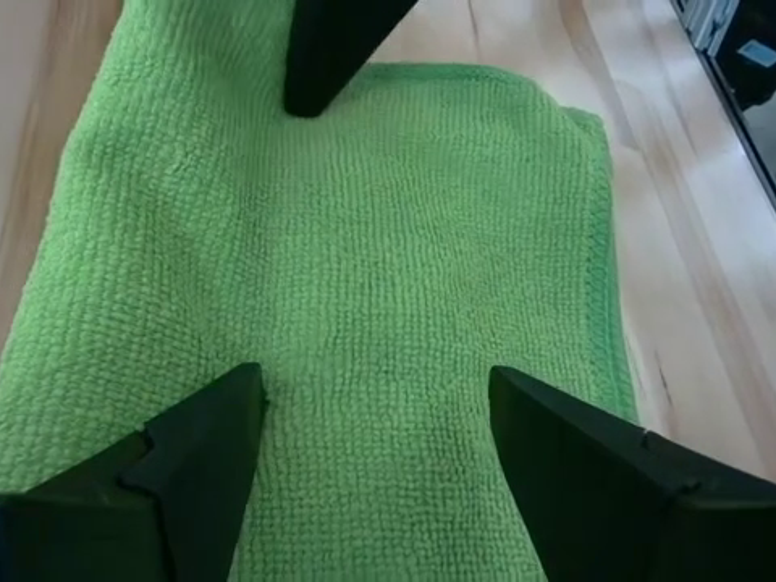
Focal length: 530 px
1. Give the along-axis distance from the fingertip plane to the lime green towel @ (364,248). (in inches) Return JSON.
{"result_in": 1.5}
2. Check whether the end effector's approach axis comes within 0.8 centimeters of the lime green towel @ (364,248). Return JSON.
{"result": false}
